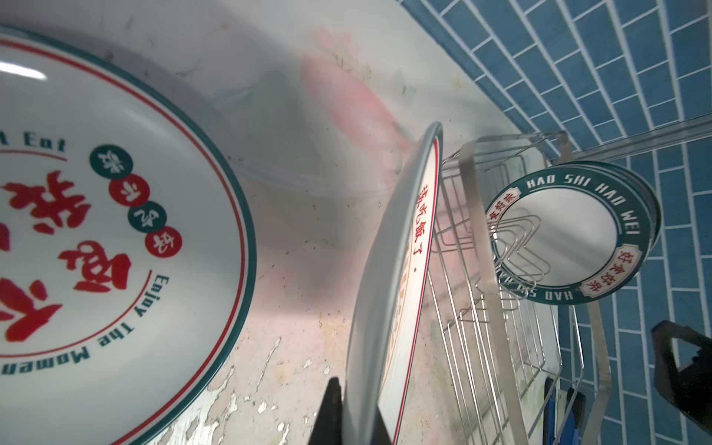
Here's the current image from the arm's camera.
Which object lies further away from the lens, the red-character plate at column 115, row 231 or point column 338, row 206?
Point column 338, row 206.
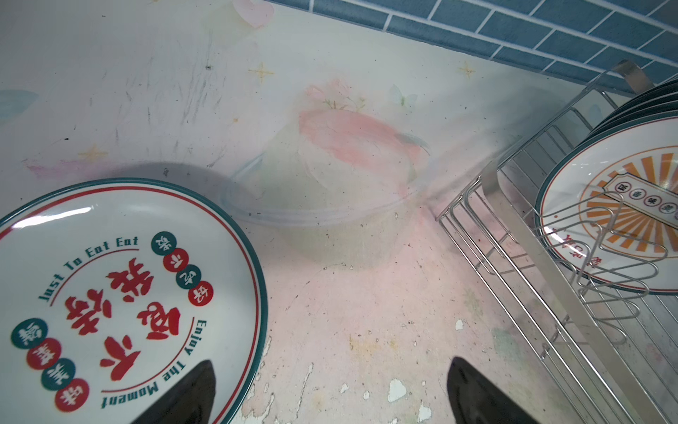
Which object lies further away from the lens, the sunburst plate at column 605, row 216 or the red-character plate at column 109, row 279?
The sunburst plate.
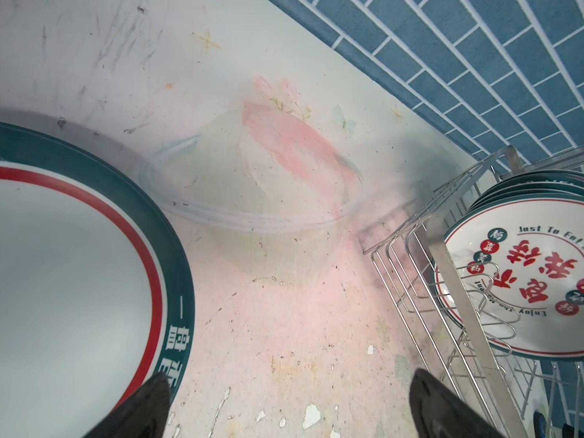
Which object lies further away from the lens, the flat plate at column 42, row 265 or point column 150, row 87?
Point column 150, row 87.
